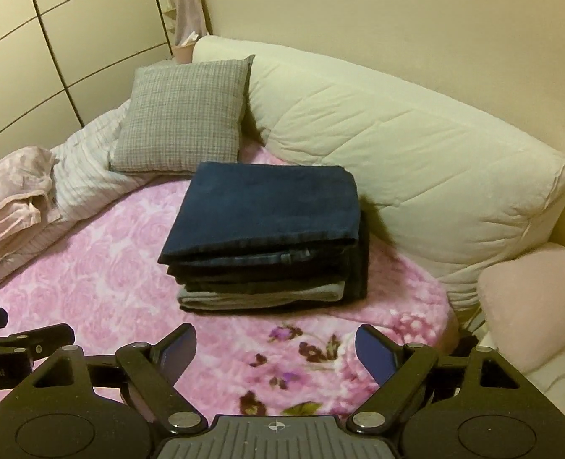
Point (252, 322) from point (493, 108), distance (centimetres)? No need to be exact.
Approximately 60 centimeters

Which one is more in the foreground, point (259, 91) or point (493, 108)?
Point (493, 108)

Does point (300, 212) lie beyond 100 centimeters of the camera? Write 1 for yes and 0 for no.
0

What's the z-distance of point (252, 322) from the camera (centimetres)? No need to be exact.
Approximately 53 centimeters

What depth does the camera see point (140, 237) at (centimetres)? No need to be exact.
Approximately 75 centimeters

